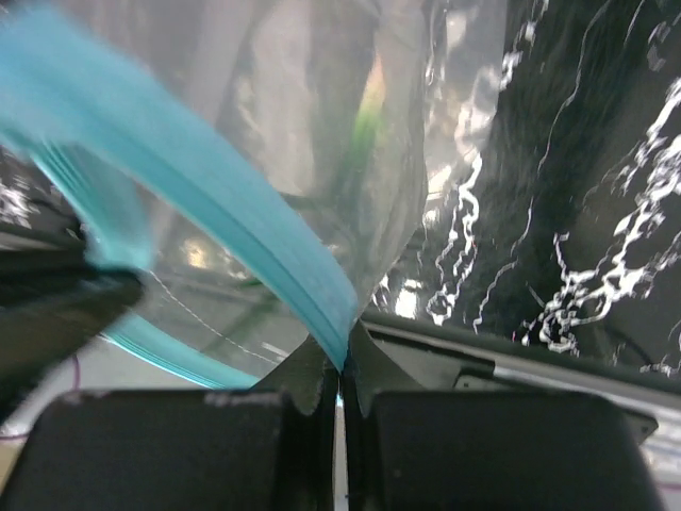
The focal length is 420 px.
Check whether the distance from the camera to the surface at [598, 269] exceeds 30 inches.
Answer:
no
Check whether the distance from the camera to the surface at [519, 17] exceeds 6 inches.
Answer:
yes
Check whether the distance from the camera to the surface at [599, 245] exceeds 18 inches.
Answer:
no
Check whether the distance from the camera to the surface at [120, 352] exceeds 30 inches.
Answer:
no
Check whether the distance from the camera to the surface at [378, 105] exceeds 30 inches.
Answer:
no
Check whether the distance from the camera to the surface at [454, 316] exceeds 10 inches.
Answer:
yes
